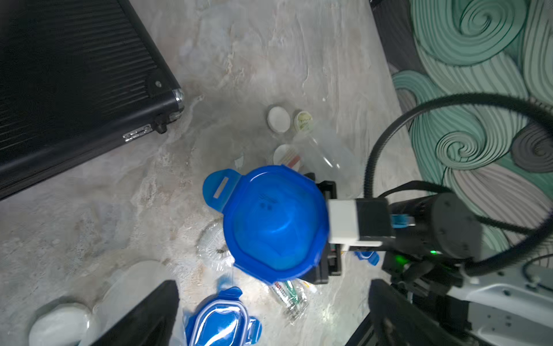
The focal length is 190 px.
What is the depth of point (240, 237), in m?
0.155
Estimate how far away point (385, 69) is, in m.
0.580
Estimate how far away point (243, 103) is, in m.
0.338
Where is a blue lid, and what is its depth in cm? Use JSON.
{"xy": [271, 203], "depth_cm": 16.0}
